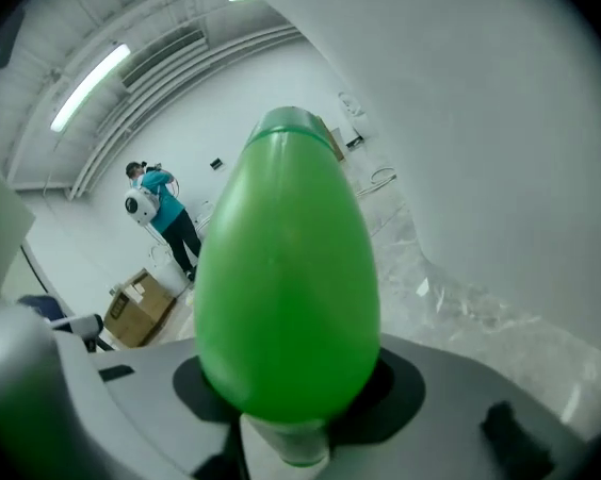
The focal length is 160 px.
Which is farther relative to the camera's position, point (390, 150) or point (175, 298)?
point (175, 298)

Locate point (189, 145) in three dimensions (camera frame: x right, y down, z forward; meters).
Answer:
(-1.778, -1.544, 2.089)

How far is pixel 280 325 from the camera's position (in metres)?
0.09

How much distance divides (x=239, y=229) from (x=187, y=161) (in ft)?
9.84

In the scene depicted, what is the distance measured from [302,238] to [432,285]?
248 millimetres

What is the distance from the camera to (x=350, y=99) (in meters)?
2.52

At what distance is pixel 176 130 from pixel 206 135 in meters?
0.54

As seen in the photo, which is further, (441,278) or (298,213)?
(441,278)

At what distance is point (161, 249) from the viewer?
203.3 centimetres

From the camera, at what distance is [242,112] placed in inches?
86.93

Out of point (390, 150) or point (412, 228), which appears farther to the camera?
point (412, 228)

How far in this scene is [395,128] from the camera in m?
0.14

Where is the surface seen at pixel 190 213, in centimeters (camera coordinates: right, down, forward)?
(-180.0, -45.0, 232.7)

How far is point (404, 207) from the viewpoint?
0.41 metres

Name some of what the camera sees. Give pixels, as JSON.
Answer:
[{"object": "bottle", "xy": [286, 272]}]

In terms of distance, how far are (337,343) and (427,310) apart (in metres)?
0.20

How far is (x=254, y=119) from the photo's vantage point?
2296 mm

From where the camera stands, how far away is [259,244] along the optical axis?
9.0 cm
